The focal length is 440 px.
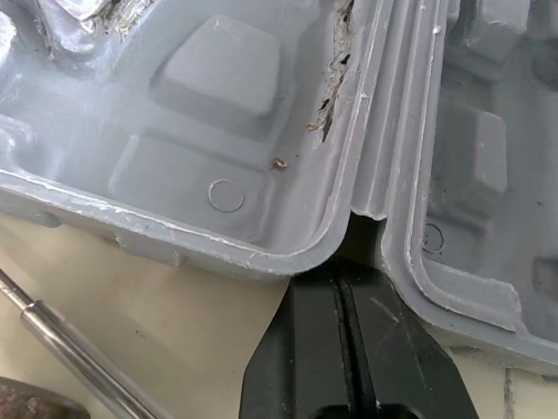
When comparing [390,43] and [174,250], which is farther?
[390,43]

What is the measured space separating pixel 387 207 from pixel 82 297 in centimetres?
6.8

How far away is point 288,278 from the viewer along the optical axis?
0.267ft

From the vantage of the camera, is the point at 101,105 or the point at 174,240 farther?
the point at 101,105

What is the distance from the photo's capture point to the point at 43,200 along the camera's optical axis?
0.253ft

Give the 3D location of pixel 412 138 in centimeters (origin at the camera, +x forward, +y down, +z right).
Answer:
(9.1, -1.5, 2.8)

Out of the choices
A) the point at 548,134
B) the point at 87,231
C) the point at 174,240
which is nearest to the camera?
the point at 174,240

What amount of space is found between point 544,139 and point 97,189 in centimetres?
12.3

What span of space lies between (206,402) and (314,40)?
0.322 ft

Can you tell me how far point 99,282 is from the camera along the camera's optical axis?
97mm

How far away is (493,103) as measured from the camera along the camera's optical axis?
128mm

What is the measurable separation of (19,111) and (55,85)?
10mm

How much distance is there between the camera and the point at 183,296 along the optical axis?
100mm

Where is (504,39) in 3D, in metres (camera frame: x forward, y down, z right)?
(0.132, -0.052, 0.069)

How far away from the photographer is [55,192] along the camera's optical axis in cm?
7.8

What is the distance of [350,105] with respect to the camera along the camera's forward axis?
0.095m

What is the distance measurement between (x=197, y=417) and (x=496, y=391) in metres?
0.071

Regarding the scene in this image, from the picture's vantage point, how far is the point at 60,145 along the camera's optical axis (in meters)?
0.098

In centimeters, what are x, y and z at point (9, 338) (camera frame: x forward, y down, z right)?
(8.8, 2.6, -5.5)

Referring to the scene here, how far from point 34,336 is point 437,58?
0.350 ft

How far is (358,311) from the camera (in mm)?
70

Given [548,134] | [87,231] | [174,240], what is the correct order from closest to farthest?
[174,240] < [87,231] < [548,134]

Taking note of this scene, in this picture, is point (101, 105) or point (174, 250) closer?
point (174, 250)
